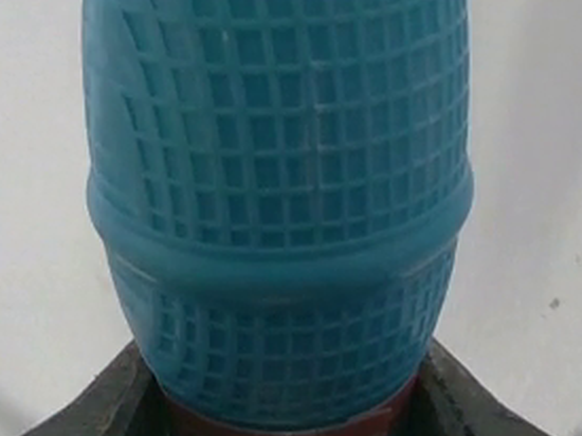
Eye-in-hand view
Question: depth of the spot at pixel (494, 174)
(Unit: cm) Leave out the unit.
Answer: 34.1

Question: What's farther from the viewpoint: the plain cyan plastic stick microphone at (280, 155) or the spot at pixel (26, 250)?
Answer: spot at pixel (26, 250)

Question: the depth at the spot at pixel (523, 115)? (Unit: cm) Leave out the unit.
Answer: 33.9

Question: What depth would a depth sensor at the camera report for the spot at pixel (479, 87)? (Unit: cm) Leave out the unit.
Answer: 34.3

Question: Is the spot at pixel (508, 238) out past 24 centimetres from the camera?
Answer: Yes

